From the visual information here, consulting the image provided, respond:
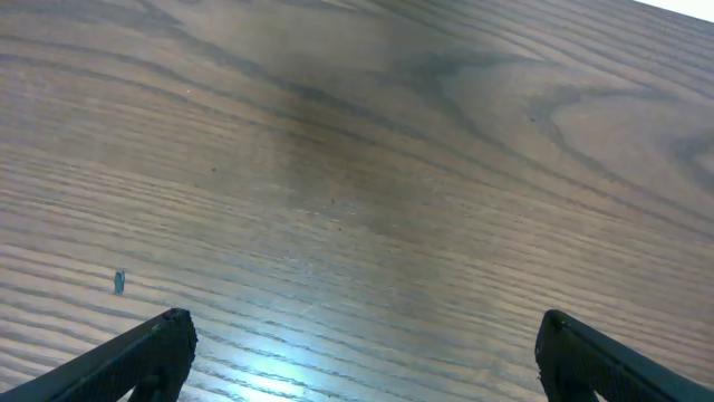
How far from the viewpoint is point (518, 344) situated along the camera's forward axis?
9.72 inches

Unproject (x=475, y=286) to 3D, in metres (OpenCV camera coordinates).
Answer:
(0.081, 0.058, 0.251)

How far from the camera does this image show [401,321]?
0.805 feet

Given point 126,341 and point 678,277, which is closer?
point 126,341

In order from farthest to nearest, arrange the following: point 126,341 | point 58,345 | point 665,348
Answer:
point 665,348, point 58,345, point 126,341

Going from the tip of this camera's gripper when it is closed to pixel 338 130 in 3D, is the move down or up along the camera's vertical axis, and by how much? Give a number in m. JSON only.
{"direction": "up", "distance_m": 0.084}

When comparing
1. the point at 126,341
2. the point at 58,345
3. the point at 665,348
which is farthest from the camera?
the point at 665,348

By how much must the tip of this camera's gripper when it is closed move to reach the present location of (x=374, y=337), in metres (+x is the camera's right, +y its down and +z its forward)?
(0.011, 0.057, 0.147)

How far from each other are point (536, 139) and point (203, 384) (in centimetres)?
28.4

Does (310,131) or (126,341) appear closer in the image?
(126,341)

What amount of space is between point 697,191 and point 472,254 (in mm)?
181

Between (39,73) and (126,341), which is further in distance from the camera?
(39,73)

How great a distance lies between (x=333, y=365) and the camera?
9.33 inches

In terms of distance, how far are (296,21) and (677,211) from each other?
0.31 m

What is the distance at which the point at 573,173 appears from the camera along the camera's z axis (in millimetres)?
264

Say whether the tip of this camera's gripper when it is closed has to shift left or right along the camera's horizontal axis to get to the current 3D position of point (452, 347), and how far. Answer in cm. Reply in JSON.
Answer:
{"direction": "right", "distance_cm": 6.4}

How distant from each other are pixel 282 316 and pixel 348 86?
0.542ft

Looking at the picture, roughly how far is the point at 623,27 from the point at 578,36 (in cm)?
3.8

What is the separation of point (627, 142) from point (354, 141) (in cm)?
20.5

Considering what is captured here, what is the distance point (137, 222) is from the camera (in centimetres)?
24.1

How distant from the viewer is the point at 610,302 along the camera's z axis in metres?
0.26

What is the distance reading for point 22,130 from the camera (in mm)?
241

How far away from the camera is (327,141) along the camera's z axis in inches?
10.00

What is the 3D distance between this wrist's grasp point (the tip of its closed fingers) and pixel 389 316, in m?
0.16

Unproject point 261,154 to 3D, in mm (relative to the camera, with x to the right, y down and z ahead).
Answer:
(-68, -33, 250)

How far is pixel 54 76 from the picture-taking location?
0.25 metres

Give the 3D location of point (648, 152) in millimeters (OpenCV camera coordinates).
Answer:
(217, -37, 269)
